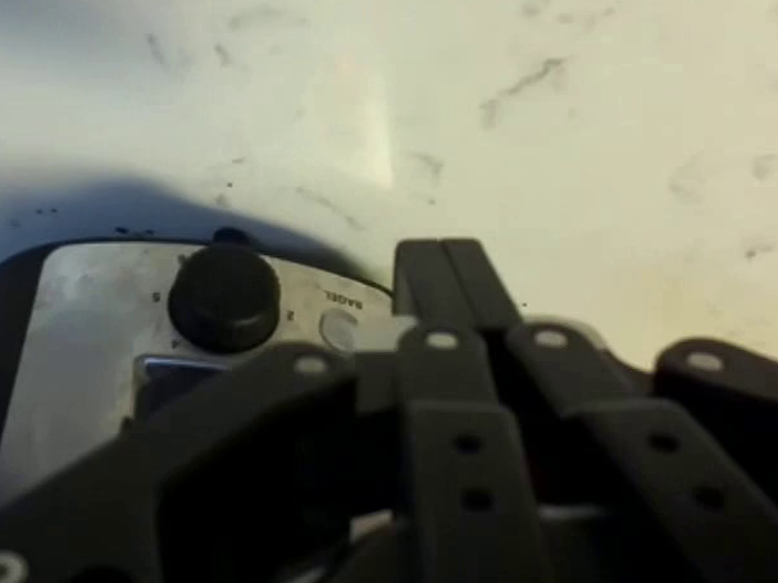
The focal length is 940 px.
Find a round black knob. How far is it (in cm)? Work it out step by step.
Pixel: (224, 290)
Edge pixels: (168, 298), (280, 298)
Apparent size = 280 - 168 = 112 px
Actual size ≈ 2.7 cm
Distance = focal length * actual size / apparent size = 940 * 2.7 / 112 = 22.7 cm
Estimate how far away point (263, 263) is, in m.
0.234
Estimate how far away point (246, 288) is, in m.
0.230
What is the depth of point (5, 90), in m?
0.247
